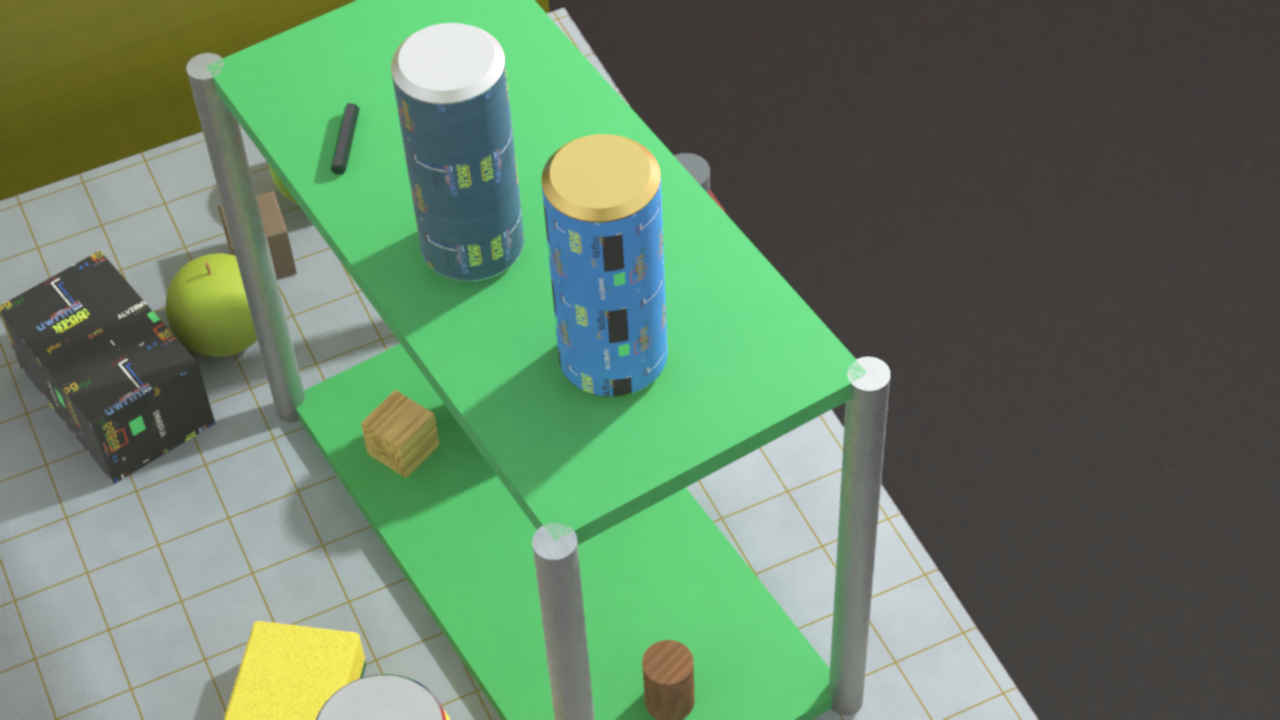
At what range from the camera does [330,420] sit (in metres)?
1.47

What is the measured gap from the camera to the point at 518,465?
1.08 m

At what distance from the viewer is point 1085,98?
2758 millimetres

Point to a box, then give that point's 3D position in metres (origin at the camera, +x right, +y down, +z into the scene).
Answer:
(107, 366), at (-0.337, 0.004, 1.441)

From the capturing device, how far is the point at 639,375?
3.565 feet

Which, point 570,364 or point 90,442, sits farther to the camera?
point 90,442

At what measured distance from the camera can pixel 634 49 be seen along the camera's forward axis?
2838 mm

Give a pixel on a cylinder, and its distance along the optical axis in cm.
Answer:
(668, 680), 129.4 cm

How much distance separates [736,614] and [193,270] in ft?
1.40

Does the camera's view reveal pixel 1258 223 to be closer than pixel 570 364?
No

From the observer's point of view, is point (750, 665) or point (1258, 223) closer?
point (750, 665)

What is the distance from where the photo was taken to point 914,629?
1.38m

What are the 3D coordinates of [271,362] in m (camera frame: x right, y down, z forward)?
(-0.233, 0.002, 1.441)

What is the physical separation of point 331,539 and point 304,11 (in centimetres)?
46.6

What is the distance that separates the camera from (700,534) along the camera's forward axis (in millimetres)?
1408

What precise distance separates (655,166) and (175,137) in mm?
814

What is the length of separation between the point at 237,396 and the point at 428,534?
7.19 inches

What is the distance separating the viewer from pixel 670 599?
137.9cm

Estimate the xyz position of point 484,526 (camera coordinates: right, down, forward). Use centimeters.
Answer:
(-9.7, 10.4, 141.7)
